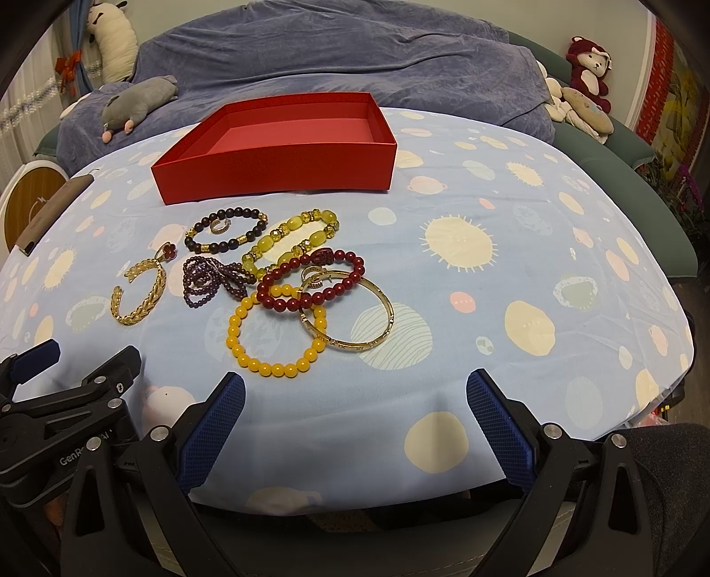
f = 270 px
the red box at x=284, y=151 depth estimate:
0.206 meters
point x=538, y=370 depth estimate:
0.149 meters
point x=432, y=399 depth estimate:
0.139 meters
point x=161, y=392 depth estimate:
0.126 meters
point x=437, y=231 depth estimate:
0.222 meters
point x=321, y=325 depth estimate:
0.161 meters
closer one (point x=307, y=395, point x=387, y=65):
point x=307, y=395
